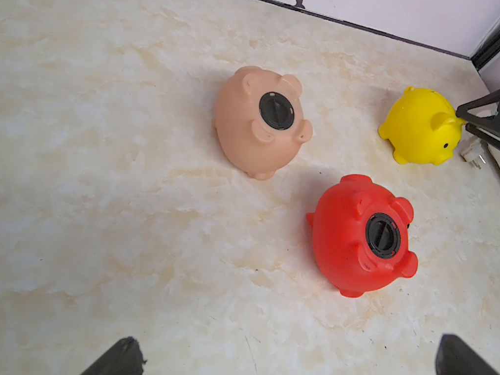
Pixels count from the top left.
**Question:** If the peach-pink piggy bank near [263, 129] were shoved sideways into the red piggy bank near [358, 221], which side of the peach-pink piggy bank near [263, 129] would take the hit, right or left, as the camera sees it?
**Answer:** right

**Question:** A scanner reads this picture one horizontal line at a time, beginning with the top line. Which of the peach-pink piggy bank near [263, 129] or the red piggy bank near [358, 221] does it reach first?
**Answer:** the peach-pink piggy bank

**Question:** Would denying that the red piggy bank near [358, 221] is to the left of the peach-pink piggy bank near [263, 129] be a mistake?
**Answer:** no

